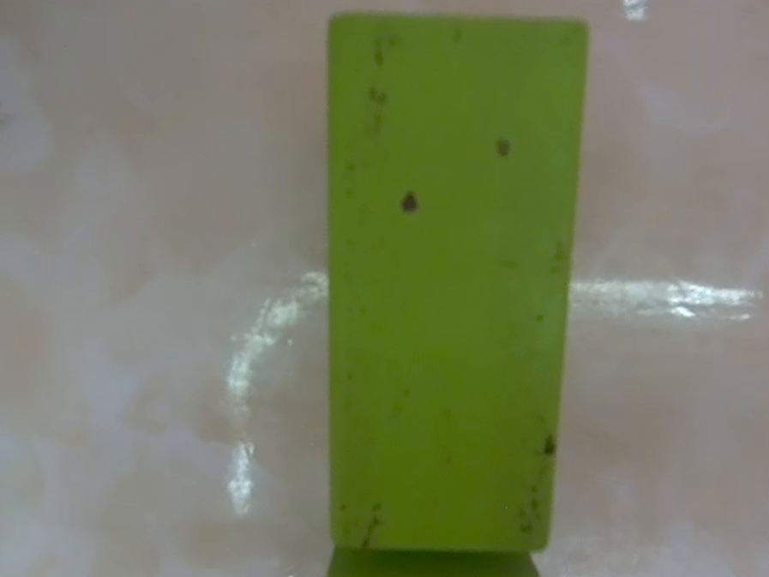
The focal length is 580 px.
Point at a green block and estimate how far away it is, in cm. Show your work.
Position in the image: (499, 189)
Edge pixels: (330, 280), (568, 287)
Size in the image = sqrt((568 - 330)^2 + (287 - 280)^2) = 238 px
True size ≈ 2.8 cm
Distance from the camera = focal length * true size / size in the image = 580 * 2.8 / 238 = 6.8 cm
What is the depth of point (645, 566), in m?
0.108
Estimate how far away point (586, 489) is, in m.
0.105
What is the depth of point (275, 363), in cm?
10.0
